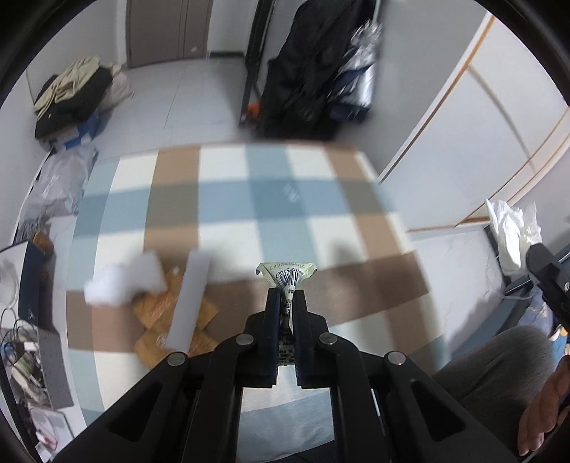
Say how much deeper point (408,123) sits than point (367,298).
4.6 cm
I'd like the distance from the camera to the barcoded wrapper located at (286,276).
11.3 cm
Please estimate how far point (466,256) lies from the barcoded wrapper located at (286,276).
136.9 cm
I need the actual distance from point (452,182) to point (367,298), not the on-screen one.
49.8 cm
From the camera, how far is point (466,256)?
96.5 cm
